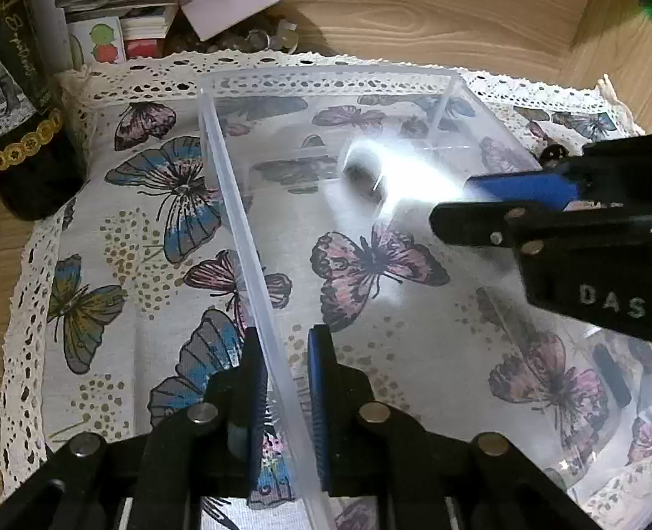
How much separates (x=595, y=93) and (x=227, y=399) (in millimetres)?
547

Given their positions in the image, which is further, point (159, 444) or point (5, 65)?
point (5, 65)

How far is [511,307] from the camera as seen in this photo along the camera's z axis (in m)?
0.21

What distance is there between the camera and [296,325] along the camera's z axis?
0.19m

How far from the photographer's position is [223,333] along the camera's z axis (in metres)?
0.18

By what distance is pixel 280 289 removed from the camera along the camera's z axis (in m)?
0.20

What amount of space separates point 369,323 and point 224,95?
0.14 m

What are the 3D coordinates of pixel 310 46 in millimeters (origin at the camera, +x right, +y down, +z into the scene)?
(-12, -222, 349)

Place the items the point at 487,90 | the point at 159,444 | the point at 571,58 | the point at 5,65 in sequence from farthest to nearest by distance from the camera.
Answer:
the point at 571,58 → the point at 487,90 → the point at 5,65 → the point at 159,444

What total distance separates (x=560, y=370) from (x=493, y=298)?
63mm

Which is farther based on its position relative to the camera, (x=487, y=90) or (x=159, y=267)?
(x=487, y=90)

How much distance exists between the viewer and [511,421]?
17.3 cm

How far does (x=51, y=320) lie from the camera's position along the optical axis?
16.3cm

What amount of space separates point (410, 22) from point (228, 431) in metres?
0.42

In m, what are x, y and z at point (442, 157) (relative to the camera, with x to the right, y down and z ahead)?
(0.079, -0.071, 0.243)

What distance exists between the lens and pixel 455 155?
233 mm

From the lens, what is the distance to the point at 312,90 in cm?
19.4

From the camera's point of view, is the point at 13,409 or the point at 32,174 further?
the point at 32,174

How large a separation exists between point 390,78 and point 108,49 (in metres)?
0.19

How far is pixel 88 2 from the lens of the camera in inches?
6.39

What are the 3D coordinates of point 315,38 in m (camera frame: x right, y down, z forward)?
(-0.006, -0.230, 0.345)

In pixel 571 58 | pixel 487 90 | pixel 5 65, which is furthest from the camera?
pixel 571 58

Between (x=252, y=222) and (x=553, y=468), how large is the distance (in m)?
0.22
